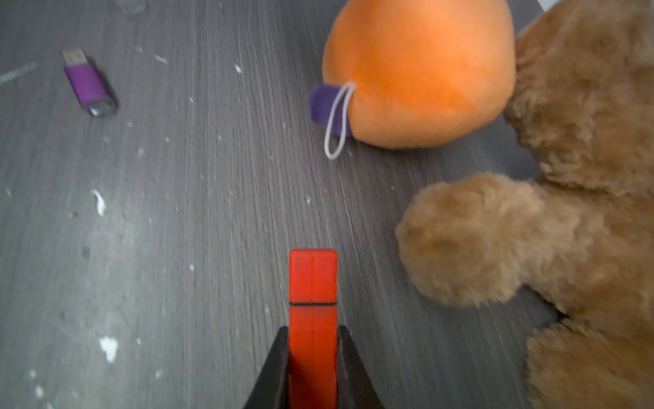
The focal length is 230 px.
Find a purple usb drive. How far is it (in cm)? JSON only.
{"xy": [92, 92], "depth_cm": 15.1}
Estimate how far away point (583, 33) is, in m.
0.111
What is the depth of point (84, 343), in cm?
11.3
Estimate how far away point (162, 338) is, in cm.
12.0
